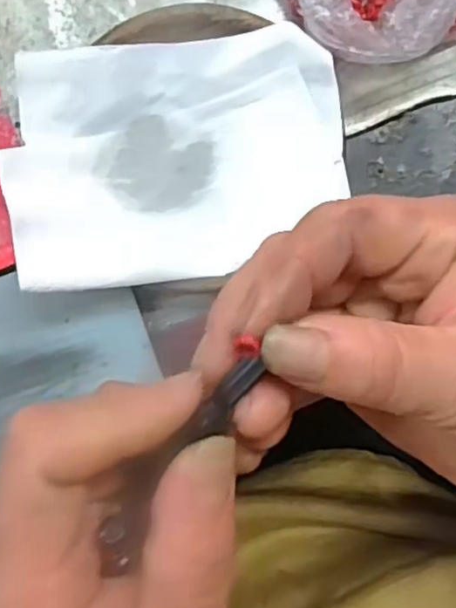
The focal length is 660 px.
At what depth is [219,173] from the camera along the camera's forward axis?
0.264m

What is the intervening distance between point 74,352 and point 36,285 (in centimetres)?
4.3

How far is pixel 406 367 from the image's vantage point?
0.563 feet

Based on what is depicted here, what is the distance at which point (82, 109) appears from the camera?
0.829ft

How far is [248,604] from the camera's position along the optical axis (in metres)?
0.350

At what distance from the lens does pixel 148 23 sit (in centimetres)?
24.8

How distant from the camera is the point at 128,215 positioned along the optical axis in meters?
0.262

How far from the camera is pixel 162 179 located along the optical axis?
0.266 m

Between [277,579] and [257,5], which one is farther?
[277,579]

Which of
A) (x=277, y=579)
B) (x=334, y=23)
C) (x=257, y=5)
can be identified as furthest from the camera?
(x=277, y=579)

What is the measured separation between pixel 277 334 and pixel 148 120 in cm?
13.3

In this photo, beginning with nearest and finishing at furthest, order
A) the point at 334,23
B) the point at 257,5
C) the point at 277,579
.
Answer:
the point at 334,23, the point at 257,5, the point at 277,579

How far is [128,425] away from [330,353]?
5.1 centimetres

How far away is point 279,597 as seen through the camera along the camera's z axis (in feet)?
1.141

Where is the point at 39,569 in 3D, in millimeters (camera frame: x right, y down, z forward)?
(-42, 56, 163)

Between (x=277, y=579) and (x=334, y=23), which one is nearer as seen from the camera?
(x=334, y=23)

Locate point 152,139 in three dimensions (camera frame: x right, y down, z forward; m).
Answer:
(-0.031, -0.069, 0.265)

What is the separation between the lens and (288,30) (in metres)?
0.238

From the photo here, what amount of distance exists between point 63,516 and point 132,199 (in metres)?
0.132

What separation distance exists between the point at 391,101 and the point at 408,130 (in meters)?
0.015

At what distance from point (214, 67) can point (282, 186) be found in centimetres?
5.4

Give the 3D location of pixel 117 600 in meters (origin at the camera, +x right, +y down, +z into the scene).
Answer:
(-0.027, 0.069, 0.180)
